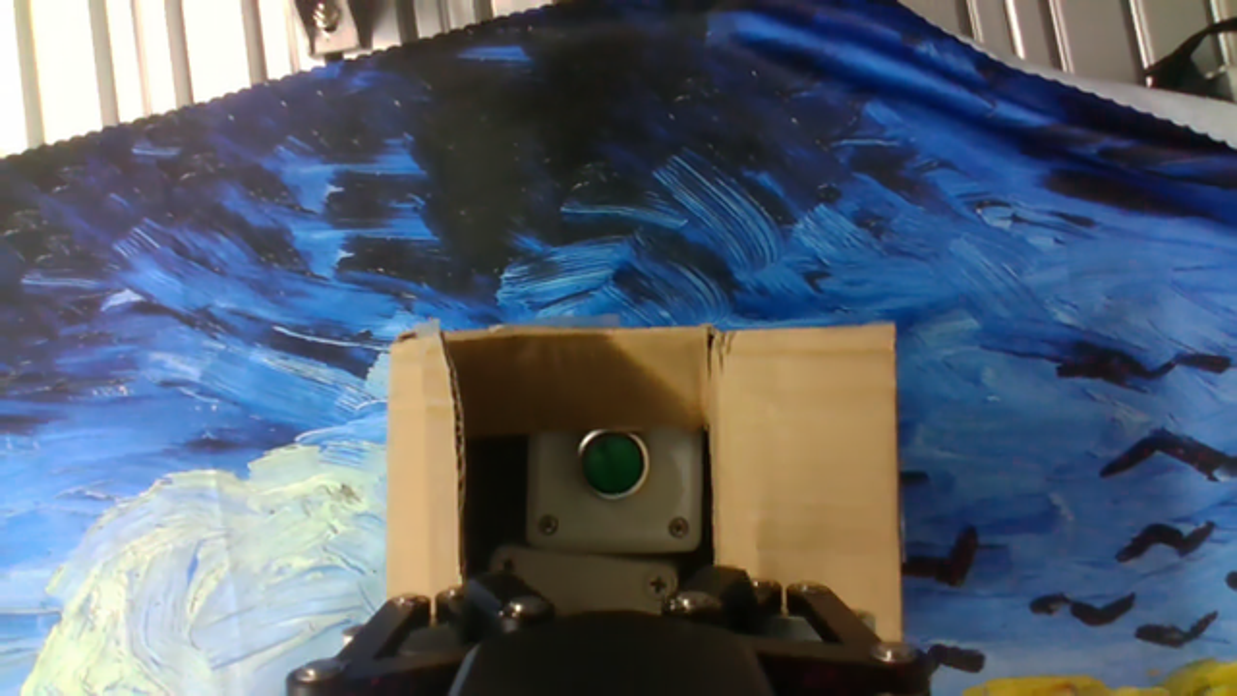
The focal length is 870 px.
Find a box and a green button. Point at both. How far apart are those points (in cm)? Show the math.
Box: pixel (783, 393), depth ≈ 28.1 cm
Green button: pixel (611, 453), depth ≈ 32.7 cm
Difference across the image ≈ 6.1 cm
Depth difference = 32.7 − 28.1 = 4.6 cm
Straight-line distance = √(difference across the image² + depth difference²) = √(6.1² + 4.6²) = 7.6 cm
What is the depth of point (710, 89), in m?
0.435
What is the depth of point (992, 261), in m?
0.423
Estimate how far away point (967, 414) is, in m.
0.418
